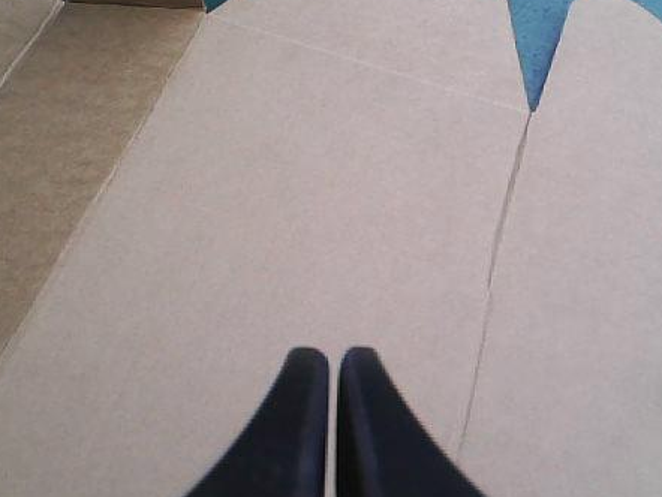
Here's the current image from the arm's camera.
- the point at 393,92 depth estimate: 39 centimetres
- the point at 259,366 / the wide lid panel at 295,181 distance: 10 centimetres
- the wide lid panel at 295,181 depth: 36 centimetres
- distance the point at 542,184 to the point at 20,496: 27 centimetres
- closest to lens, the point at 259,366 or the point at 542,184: the point at 259,366
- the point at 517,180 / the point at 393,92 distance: 8 centimetres
